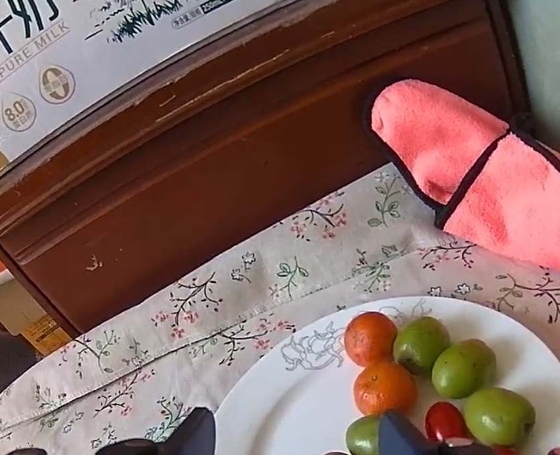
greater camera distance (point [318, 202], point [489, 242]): point [318, 202]
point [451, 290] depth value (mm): 314
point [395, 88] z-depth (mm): 347
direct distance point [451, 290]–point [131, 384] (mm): 256
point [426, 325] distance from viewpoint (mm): 258
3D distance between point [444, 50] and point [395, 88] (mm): 56
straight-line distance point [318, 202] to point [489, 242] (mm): 131
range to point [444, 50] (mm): 354
